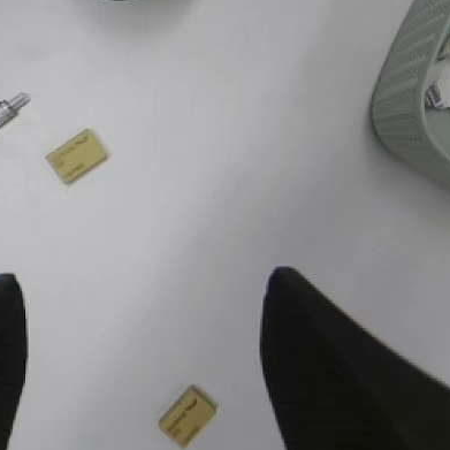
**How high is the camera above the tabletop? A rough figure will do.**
36cm.

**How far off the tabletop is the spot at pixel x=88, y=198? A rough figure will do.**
0cm.

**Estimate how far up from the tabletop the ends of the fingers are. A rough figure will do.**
24cm.

